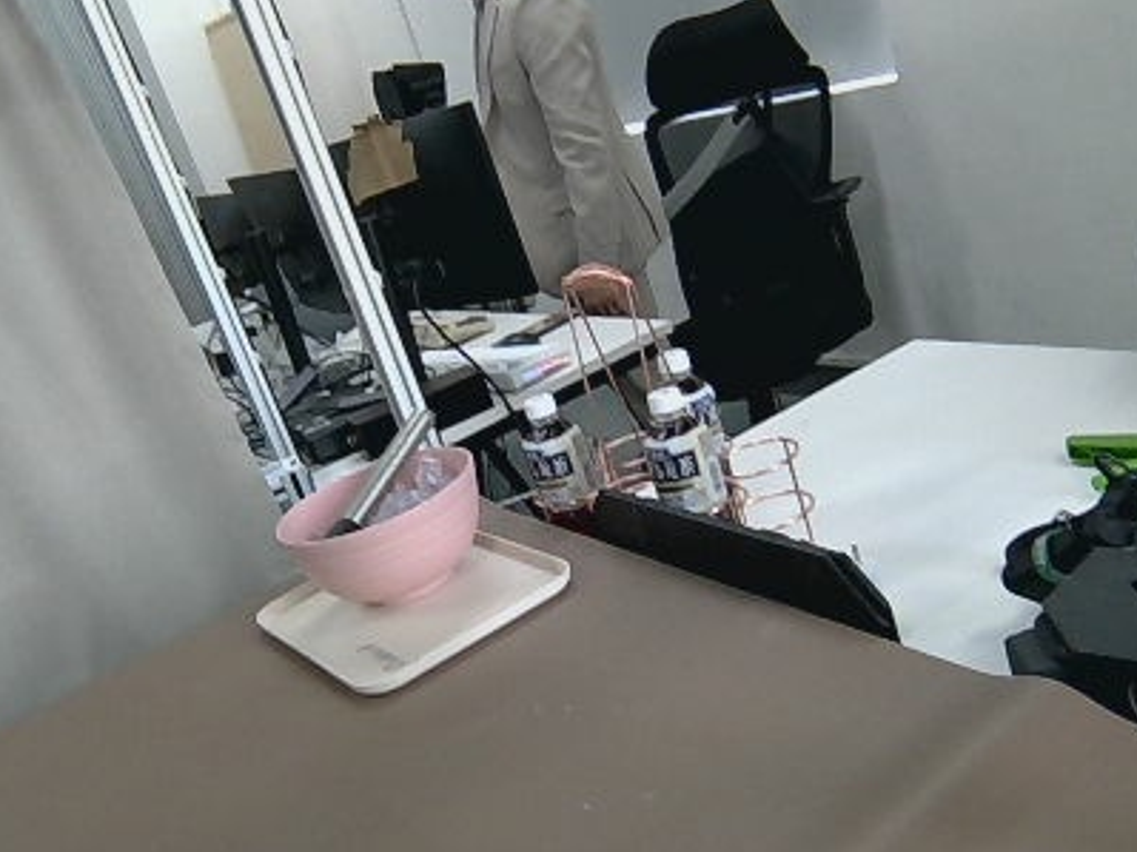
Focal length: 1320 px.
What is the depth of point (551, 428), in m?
1.292
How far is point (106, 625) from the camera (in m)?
1.892
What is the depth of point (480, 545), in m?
1.283
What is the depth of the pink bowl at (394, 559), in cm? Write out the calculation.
Actual size ≈ 17.1 cm
Opposite edges: (297, 563), (476, 506)
Apparent size = √((476 − 297)² + (563 − 506)²) = 188 px
Depth = focal length × actual size ÷ apparent size = 1320 × 17.1 ÷ 188 = 120.1 cm
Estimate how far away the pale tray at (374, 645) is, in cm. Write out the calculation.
Actual size ≈ 25.9 cm
Opposite edges: (299, 652), (569, 572)
Apparent size = √((569 − 299)² + (652 − 572)²) = 282 px
Depth = focal length × actual size ÷ apparent size = 1320 × 25.9 ÷ 282 = 121.2 cm
